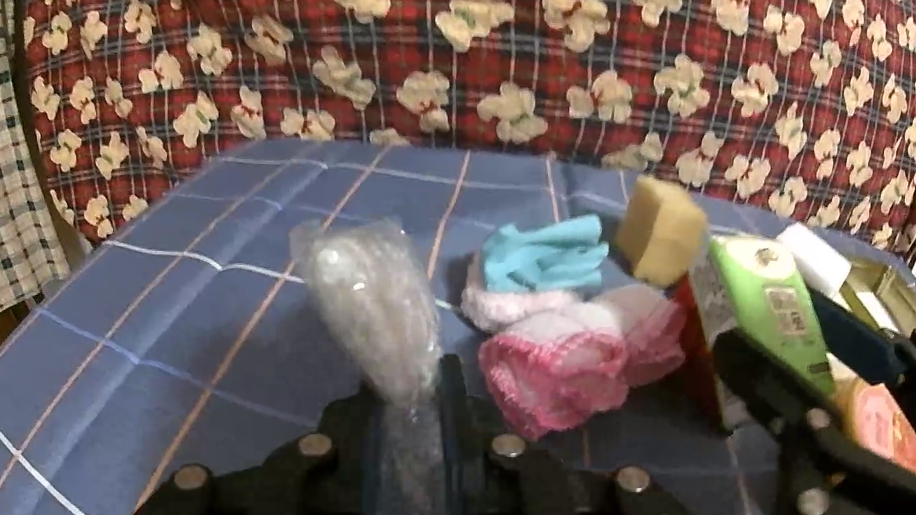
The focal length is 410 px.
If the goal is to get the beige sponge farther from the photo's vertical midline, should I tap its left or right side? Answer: left
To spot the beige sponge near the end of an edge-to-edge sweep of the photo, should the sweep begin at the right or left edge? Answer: left
